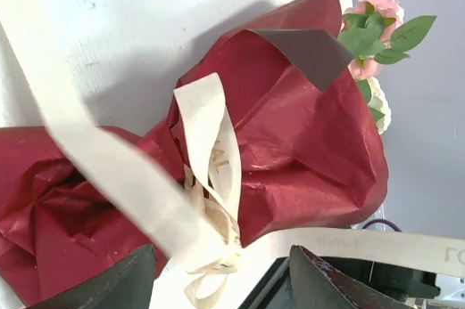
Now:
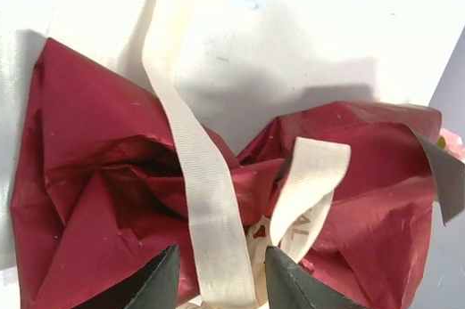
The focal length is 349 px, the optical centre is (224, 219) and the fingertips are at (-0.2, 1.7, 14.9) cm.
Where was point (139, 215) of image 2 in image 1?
[87, 219]
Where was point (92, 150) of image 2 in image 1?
[14, 192]
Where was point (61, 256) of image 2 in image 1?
[43, 279]
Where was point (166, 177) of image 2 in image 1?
[85, 181]
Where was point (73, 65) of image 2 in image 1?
out of view
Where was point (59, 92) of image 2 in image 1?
out of view
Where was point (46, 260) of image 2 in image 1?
[39, 286]
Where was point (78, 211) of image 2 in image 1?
[38, 240]
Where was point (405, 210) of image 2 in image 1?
[330, 92]
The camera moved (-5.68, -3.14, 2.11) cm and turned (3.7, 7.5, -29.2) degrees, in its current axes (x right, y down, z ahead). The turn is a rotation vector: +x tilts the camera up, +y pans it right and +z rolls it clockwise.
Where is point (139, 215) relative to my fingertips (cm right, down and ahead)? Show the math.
In image 1: (87, 219)
Lens distortion: small
Without the rotation = (87, 219) rotated by (-3.7, -7.5, 29.2) degrees = (47, 159)
Disparity in x = 47 - 139 = -92 px
Pixels from centre = 47 - 224 = -177 px
Depth = (focal length · move right - pixels from centre · move ahead) / disparity = (349 · (-5.68) - (-177) · 2.11) / (-92) = (-1982.32 - (-373.47)) / (-92) = -1608.85 / (-92) = 17.5 cm
Right of the camera = (x - centre x) · depth / focal length = (139 - 224) · 17.5 / 349 = -4.3 cm
Down from the camera = (y - centre y) · depth / focal length = (215 - 219) · 17.5 / 349 = -0.2 cm
Offset = (right, down, depth) - fingertips = (-4.3, -0.2, 17.5) - (-0.2, 1.7, 14.9) = (-4.1, -1.9, 2.6) cm
Between the fingers? no
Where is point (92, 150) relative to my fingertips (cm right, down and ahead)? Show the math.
In image 1: (14, 192)
Lens distortion: small
Without the rotation = (14, 192) rotated by (-3.7, -7.5, 29.2) degrees = (-10, 94)
Disparity in x = -10 - 92 = -102 px
Pixels from centre = -10 - 224 = -234 px
Depth = (focal length · move right - pixels from centre · move ahead) / disparity = (349 · (-5.68) - (-234) · 2.11) / (-102) = (-1982.32 - (-493.74)) / (-102) = -1488.58 / (-102) = 14.6 cm
Right of the camera = (x - centre x) · depth / focal length = (92 - 224) · 14.6 / 349 = -5.5 cm
Down from the camera = (y - centre y) · depth / focal length = (150 - 219) · 14.6 / 349 = -2.9 cm
Offset = (right, down, depth) - fingertips = (-5.5, -2.9, 14.6) - (-0.2, 1.7, 14.9) = (-5.3, -4.6, -0.3) cm
Between the fingers? no
